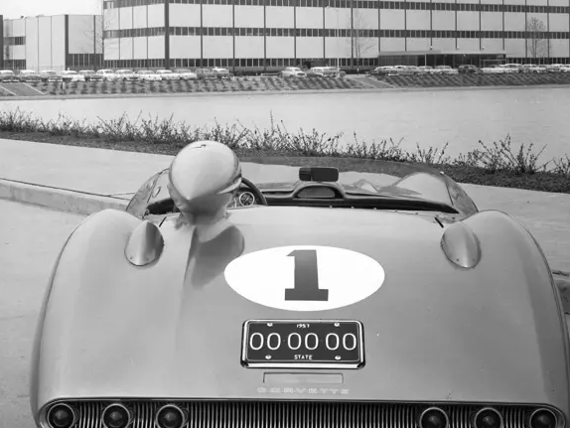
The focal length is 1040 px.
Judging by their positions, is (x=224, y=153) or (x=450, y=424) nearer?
(x=450, y=424)

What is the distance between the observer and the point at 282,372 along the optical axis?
9.43 feet

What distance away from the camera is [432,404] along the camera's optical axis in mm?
2839

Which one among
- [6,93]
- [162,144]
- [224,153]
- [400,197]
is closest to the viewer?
[224,153]

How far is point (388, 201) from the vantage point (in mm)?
4154

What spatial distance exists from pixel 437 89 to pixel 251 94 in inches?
738

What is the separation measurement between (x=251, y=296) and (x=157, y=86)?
73.7 m

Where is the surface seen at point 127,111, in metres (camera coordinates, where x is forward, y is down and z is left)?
(40.03, -3.93, 6.04)

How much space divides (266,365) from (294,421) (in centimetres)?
17

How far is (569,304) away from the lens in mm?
6482

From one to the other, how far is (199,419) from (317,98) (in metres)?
55.9

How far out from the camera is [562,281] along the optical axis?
21.4 feet

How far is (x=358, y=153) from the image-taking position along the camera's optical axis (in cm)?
1593

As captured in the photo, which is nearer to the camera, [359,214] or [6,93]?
[359,214]

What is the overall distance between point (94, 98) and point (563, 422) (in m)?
57.9

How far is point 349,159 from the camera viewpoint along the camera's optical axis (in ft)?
15.5

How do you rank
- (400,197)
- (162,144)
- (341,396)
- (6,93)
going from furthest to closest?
(6,93)
(162,144)
(400,197)
(341,396)

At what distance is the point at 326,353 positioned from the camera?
9.58 feet

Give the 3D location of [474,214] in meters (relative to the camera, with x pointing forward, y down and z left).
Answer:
(4.01, 0.00, -0.73)

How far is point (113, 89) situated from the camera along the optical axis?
238ft

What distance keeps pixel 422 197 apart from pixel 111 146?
49.1 feet

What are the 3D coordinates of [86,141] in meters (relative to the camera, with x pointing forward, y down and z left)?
(19.87, -1.38, 3.78)

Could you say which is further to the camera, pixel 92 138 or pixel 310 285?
pixel 92 138
